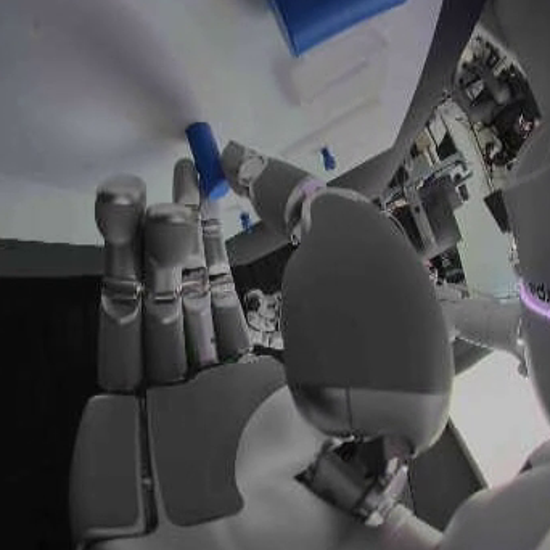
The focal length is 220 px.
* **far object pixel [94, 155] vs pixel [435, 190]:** pixel [435, 190]
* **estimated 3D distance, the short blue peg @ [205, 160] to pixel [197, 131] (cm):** 2.0
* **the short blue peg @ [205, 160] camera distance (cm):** 11.0
